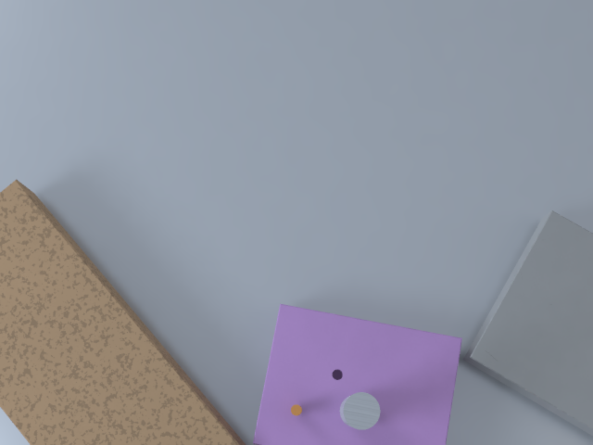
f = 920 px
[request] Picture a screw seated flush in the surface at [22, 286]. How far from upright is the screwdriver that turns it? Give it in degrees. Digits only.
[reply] 0
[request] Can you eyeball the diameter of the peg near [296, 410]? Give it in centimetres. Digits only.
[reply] 0.5
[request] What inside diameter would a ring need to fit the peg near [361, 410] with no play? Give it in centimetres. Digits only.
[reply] 1.5
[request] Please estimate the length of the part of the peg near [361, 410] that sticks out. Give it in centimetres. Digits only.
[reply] 5.7
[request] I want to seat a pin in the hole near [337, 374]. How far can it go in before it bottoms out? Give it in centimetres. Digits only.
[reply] 0.6
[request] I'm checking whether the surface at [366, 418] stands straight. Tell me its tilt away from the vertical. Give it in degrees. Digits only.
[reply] 90
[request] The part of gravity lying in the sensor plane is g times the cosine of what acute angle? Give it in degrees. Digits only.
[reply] 78
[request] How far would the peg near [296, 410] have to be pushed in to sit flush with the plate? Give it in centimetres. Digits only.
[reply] 1.2
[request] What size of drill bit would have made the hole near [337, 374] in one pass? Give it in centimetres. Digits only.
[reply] 0.5
